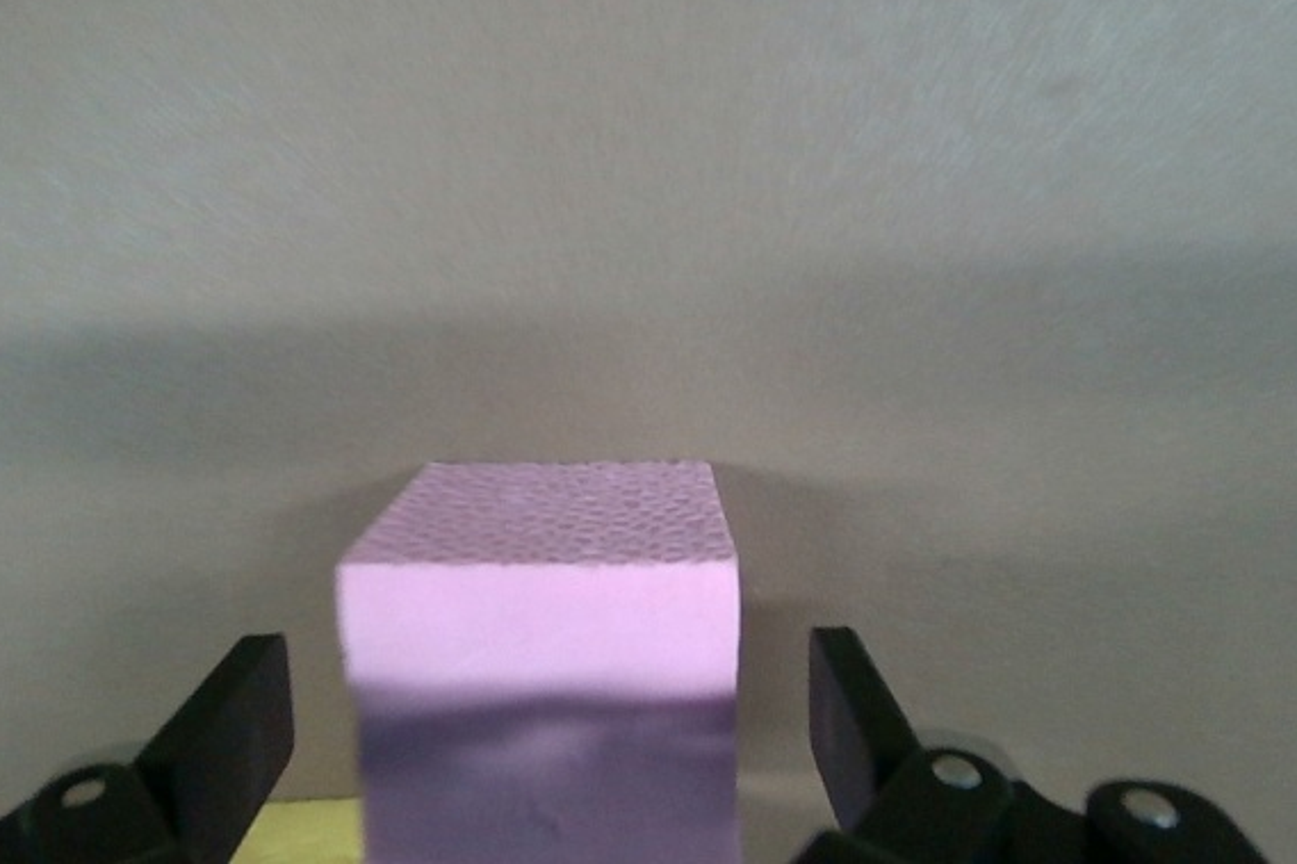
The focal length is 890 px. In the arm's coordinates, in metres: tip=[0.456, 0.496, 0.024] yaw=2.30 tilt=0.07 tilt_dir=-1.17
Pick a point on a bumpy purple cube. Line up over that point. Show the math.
Bumpy purple cube: at (539, 659)
Going straight down, the gripper lands at: (553, 641)
Gap right in the picture ~ 0.002 m
Gap up in the picture ~ 0.014 m, after correcting for the viewing angle (in raw pixels, the point is below the landing spot)
Picture right, in the arm's axes = (cos(yaw), sin(yaw)) = (cos(2.30), sin(2.30)) = (-0.666, 0.746)
Picture up, in the arm's axes = (-sin(yaw), cos(yaw)) = (-0.746, -0.666)
Move = gap right * picture right + gap up * picture up = 0.002 * (-0.666, 0.746) + 0.014 * (-0.746, -0.666) = (-0.012, -0.008) m
New position = tip + move = (0.456, 0.496) + (-0.012, -0.008) = (0.444, 0.488) m
Distance to move = sqrt((-0.012)**2 + (-0.008)**2) = 0.014 m
Lined up to begin with (within 0.02 m)? 0.014 < 0.02, so yes
